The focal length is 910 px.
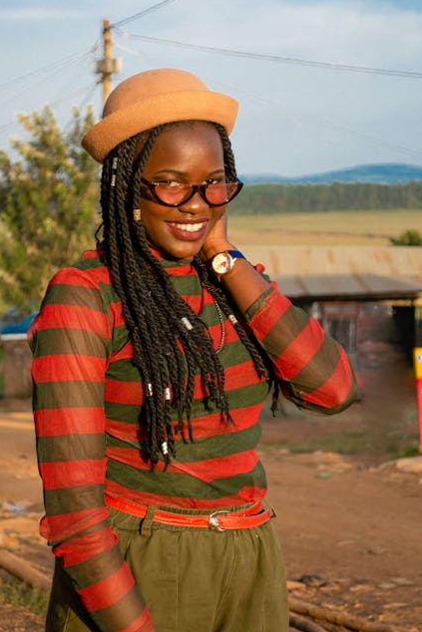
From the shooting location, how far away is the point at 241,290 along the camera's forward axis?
1.89 metres

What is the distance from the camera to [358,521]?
8.68m

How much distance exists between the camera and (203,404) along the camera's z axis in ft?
6.07

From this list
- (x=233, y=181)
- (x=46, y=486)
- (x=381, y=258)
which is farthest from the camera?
(x=381, y=258)

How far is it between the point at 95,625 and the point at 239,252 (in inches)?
32.1

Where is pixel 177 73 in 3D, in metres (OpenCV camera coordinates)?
(-0.07, -0.51, 1.92)

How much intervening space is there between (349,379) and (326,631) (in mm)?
3382

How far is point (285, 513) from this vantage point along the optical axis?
8895 millimetres

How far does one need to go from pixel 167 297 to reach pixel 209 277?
157mm

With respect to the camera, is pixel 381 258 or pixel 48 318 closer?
pixel 48 318

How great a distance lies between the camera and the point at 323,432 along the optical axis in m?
16.2

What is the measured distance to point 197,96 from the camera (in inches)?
73.1

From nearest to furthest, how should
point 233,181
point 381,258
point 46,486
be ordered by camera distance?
point 46,486, point 233,181, point 381,258

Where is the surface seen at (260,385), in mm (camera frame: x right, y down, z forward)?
(108, 150, 1960)

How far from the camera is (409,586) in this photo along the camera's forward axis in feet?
21.8

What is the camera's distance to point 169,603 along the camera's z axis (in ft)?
5.82

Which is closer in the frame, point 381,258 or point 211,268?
point 211,268

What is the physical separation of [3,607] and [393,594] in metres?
2.98

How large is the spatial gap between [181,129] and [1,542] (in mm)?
6044

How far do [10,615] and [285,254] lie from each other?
17.5 metres

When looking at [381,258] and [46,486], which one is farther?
[381,258]

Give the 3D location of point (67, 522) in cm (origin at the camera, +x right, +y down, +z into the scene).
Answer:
(-26, 38, 165)

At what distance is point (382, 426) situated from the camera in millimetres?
16872
